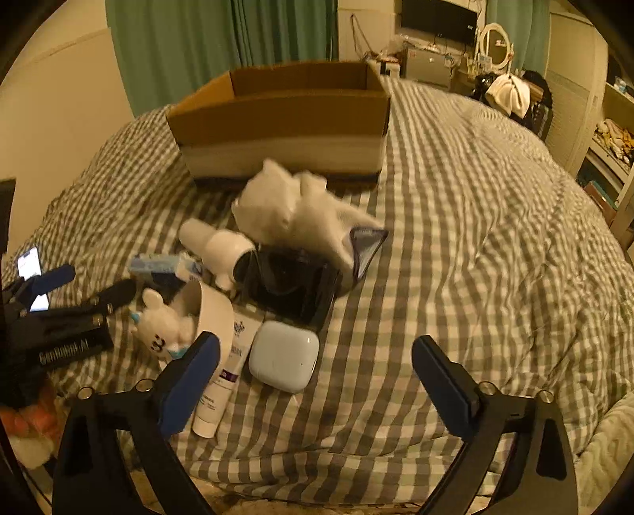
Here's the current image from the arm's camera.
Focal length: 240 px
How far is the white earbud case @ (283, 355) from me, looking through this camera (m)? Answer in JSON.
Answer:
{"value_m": 0.160}
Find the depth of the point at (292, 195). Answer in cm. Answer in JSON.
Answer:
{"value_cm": 19.9}
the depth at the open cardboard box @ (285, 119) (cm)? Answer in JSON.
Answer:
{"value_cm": 18.3}
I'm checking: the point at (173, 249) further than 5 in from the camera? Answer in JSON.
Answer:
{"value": true}
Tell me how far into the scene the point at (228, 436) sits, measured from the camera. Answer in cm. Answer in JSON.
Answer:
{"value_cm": 15.5}
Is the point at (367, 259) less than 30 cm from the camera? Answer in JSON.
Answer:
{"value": true}
